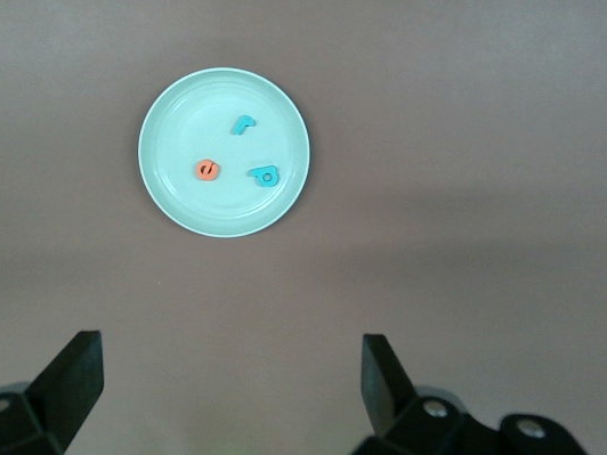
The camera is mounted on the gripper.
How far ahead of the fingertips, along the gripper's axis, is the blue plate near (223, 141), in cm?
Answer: 37.7
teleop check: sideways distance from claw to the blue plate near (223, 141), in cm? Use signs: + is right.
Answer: -3.6
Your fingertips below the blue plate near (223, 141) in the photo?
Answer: yes
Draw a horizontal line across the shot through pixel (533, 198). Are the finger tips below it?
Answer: yes
